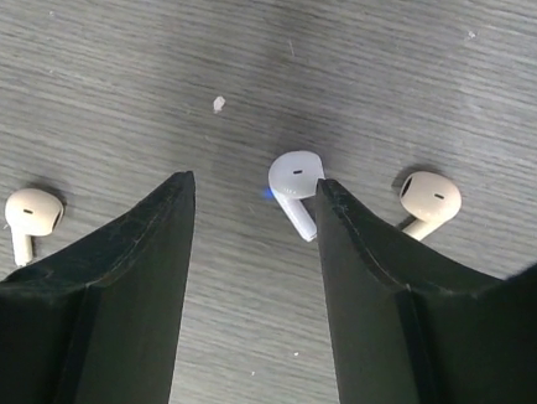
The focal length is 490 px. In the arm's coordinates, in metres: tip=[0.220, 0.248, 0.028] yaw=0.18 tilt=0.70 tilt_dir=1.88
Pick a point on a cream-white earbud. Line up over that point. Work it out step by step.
Cream-white earbud: pixel (31, 211)
Going straight down, the gripper lands at: (257, 180)
Error right in the image ≈ -0.074 m
Error up in the image ≈ -0.010 m
Image right, in the arm's axes = (cos(yaw), sin(yaw)) = (cos(0.18), sin(0.18)) = (0.984, 0.179)
Image up, in the arm's axes = (-sin(yaw), cos(yaw)) = (-0.179, 0.984)
Move = error right * image right + error up * image up = -0.074 * (0.984, 0.179) + (-0.010) * (-0.179, 0.984) = (-0.071, -0.023) m
Target = tip + move = (0.220, 0.248) + (-0.071, -0.023) = (0.149, 0.225) m
Length of the move = sqrt((-0.071)^2 + (-0.023)^2) = 0.075 m
Lined up before moving (within 0.02 m)? 0.075 >= 0.02, so no
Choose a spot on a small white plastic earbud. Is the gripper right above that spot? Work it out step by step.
Small white plastic earbud: pixel (295, 181)
Going straight down, the gripper lands at: (257, 180)
Error right in the image ≈ 0.013 m
Error up in the image ≈ 0.004 m
Image right, in the arm's axes = (cos(yaw), sin(yaw)) = (cos(0.18), sin(0.18)) = (0.984, 0.179)
Image up, in the arm's axes = (-sin(yaw), cos(yaw)) = (-0.179, 0.984)
Move = error right * image right + error up * image up = 0.013 * (0.984, 0.179) + 0.004 * (-0.179, 0.984) = (0.012, 0.006) m
Target = tip + move = (0.220, 0.248) + (0.012, 0.006) = (0.232, 0.254) m
Length of the move = sqrt(0.012^2 + 0.006^2) = 0.013 m
Lined up (within 0.02 m)? 0.013 < 0.02, so yes
